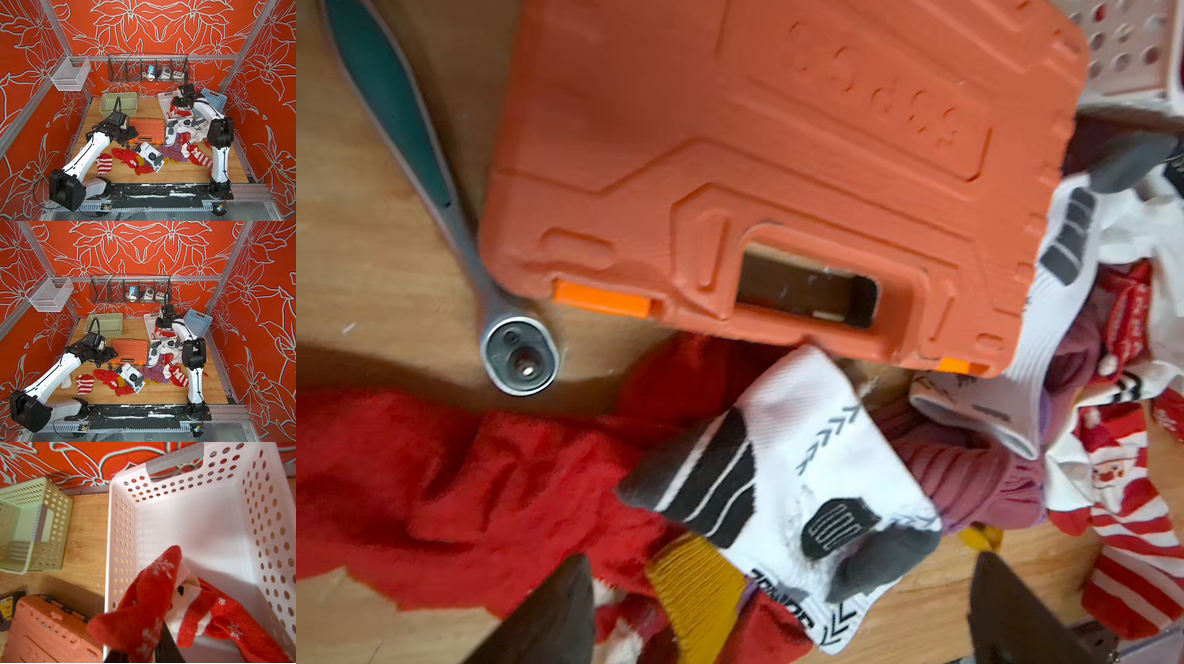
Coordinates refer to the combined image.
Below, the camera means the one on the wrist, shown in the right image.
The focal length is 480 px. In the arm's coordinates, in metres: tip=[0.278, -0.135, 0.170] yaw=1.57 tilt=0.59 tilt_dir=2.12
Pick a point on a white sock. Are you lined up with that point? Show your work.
White sock: at (798, 477)
Going straight down, the gripper lands at: (620, 368)
Gap right in the image ≈ 0.072 m
Gap up in the image ≈ -0.051 m
Image right, in the arm's axes = (cos(yaw), sin(yaw)) = (cos(1.57), sin(1.57)) = (0.001, 1.000)
Image up, in the arm's axes = (-sin(yaw), cos(yaw)) = (-1.000, 0.001)
Move = gap right × image right + gap up × image up = 0.072 × (0.001, 1.000) + (-0.051) × (-1.000, 0.001) = (0.051, 0.072) m
Goal = tip + move = (0.278, -0.135) + (0.051, 0.072) = (0.329, -0.063) m
Distance to move = √(0.051² + 0.072²) = 0.088 m
Lined up (within 0.02 m)? 0.088 ≥ 0.02, so no
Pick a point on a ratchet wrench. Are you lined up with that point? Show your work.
Ratchet wrench: at (405, 114)
Going straight down, the gripper lands at: (620, 368)
Gap right in the image ≈ -0.068 m
Gap up in the image ≈ 0.100 m
Image right, in the arm's axes = (cos(yaw), sin(yaw)) = (cos(1.57), sin(1.57)) = (0.001, 1.000)
Image up, in the arm's axes = (-sin(yaw), cos(yaw)) = (-1.000, 0.001)
Move = gap right × image right + gap up × image up = -0.068 × (0.001, 1.000) + 0.100 × (-1.000, 0.001) = (-0.100, -0.068) m
Goal = tip + move = (0.278, -0.135) + (-0.100, -0.068) = (0.178, -0.203) m
Distance to move = √((-0.100)² + (-0.068)²) = 0.121 m
Lined up (within 0.02 m)? 0.121 ≥ 0.02, so no
